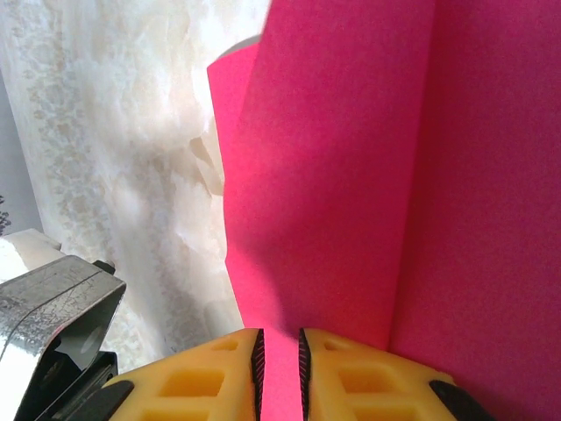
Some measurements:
Tell me how far into the scene the spot at pixel [325, 149] sits, measured from the camera.
=> About 7.8 centimetres
How far away from the viewer does the spot at pixel [144, 346] sit?
=> About 23.0 centimetres
Seen from the camera, which is farther off, the spot at pixel [173, 300] or the spot at pixel [508, 184]?
=> The spot at pixel [173, 300]
camera to the spot at pixel [385, 153] distance pls
=> About 6.8 centimetres
